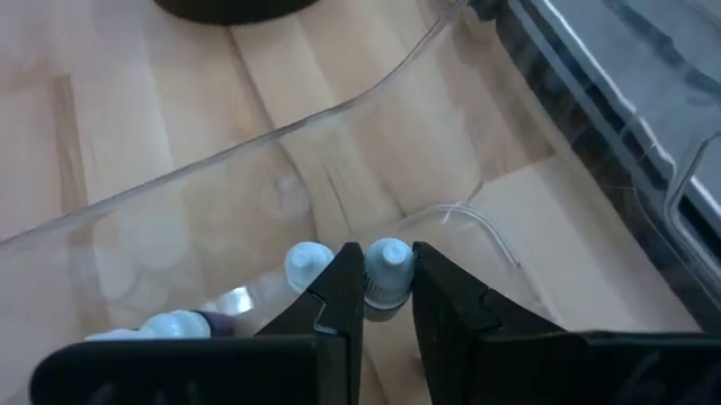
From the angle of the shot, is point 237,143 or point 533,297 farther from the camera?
point 237,143

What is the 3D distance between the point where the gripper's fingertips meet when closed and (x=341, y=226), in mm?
62

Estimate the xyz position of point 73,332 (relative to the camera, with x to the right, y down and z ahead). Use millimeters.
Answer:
(-123, 57, 156)

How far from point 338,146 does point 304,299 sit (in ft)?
0.397

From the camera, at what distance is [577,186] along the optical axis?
17.0 cm

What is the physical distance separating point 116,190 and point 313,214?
0.328 feet

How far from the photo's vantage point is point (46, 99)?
0.202 m

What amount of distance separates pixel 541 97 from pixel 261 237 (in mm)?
155

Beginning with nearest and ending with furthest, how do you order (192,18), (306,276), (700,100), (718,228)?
(306,276) < (718,228) < (700,100) < (192,18)

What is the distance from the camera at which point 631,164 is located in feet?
0.536

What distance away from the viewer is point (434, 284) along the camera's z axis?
7.8 centimetres

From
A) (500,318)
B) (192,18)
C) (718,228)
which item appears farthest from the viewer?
(192,18)

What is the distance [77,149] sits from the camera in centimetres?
18.9

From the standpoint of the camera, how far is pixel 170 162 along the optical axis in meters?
0.184

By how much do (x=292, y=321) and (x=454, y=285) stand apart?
0.112ft

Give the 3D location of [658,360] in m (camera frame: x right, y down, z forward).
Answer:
(0.030, 0.016, 0.036)

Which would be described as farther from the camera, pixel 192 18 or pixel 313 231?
pixel 192 18

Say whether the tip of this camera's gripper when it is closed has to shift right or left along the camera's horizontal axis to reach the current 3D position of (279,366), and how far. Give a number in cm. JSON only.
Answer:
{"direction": "left", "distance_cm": 1.8}

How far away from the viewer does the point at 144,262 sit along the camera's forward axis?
16.6 cm

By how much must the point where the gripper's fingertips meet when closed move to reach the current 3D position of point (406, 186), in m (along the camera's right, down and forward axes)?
(0.012, -0.025, 0.065)

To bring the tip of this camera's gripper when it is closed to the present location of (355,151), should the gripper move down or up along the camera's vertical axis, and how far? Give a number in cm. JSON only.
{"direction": "up", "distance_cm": 4.3}

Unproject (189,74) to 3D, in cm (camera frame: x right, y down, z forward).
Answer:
(-9.4, -7.0, 20.3)

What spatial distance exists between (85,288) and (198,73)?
0.402 feet

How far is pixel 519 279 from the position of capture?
15.6cm

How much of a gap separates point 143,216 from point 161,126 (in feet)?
0.164

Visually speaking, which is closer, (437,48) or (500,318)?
(500,318)

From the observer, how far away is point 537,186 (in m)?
0.171
